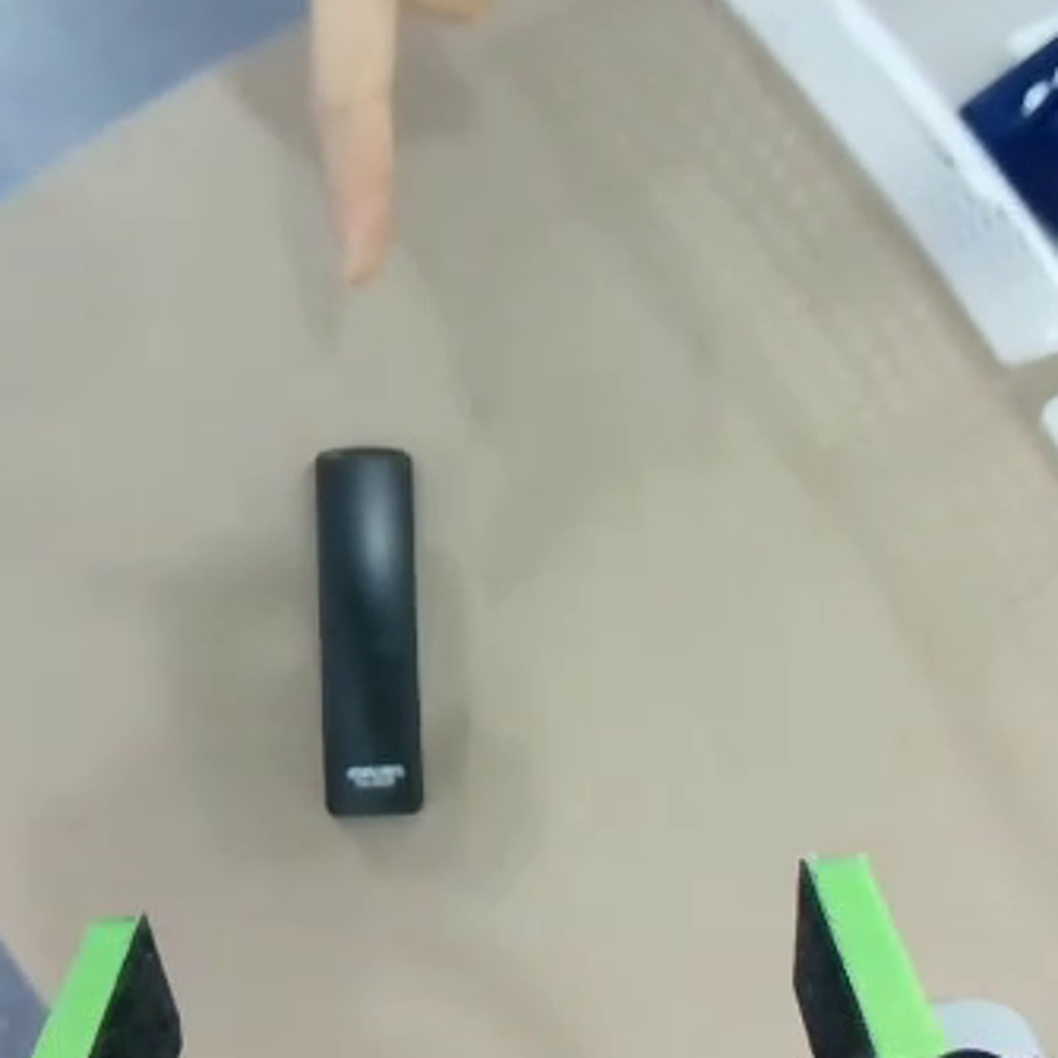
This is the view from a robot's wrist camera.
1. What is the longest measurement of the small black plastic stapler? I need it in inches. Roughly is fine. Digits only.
4
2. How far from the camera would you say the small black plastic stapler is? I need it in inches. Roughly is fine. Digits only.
13
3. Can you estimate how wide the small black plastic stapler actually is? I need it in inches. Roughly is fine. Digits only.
1
